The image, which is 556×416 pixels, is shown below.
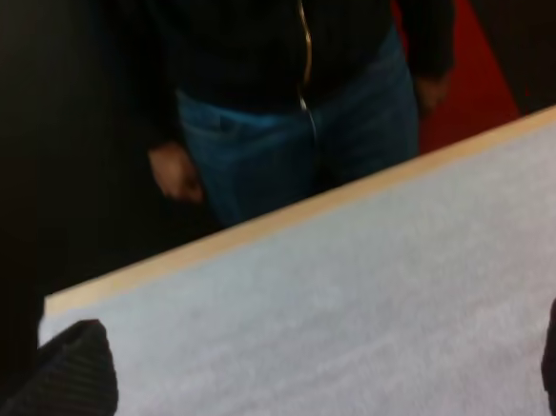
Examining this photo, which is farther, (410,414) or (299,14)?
(299,14)

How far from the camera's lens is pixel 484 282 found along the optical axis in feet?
2.136

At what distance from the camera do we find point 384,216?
784 mm

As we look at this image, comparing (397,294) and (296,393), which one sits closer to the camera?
(296,393)

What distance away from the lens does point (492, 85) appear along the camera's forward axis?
43.28 inches

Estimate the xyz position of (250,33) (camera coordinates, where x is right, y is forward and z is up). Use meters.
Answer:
(-0.034, 0.717, 0.214)

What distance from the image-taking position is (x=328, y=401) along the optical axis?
1.913 feet

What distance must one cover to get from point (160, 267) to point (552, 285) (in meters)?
0.506

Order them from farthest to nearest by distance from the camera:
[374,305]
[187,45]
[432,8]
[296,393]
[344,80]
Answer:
[432,8] → [344,80] → [187,45] → [374,305] → [296,393]

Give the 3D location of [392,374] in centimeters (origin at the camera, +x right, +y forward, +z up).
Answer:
(11.6, 58.8, -16.9)

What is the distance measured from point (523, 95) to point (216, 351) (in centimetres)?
94.0

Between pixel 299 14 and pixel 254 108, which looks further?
pixel 254 108

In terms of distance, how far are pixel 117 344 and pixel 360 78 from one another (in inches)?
18.82

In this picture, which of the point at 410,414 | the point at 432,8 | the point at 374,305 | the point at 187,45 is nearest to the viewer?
the point at 410,414

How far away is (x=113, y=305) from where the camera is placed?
79.4cm

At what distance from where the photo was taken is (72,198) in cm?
131.4

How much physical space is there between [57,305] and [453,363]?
54.8 cm

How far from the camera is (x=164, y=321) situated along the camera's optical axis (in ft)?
2.424

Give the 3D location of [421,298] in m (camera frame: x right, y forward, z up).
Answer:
(0.163, 0.657, -0.103)

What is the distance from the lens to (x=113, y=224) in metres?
1.364

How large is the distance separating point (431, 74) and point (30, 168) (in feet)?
2.791

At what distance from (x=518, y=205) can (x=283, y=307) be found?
325 mm

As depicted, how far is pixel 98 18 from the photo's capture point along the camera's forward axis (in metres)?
0.779
